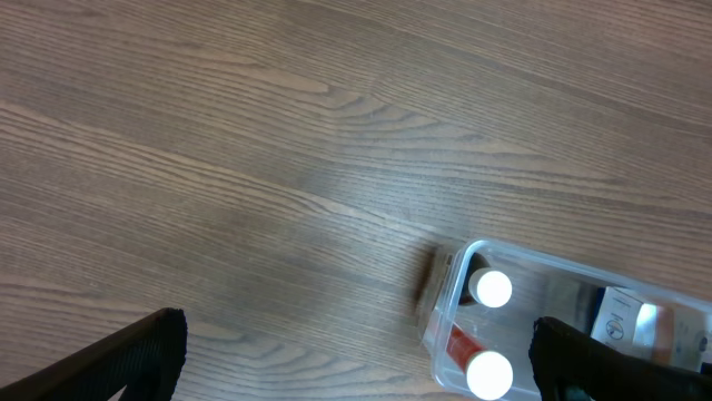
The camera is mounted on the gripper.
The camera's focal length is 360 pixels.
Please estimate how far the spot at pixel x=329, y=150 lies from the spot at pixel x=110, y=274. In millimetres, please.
My estimate is 261 mm.
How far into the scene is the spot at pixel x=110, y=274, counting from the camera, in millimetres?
It's 369 mm away.
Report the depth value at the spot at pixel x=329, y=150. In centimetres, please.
Approximately 40.1 cm.
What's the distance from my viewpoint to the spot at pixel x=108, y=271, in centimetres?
Estimated at 36.9 cm.
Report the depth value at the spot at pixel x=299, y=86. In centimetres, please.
It's 40.2 cm away.
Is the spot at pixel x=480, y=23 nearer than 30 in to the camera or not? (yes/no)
yes
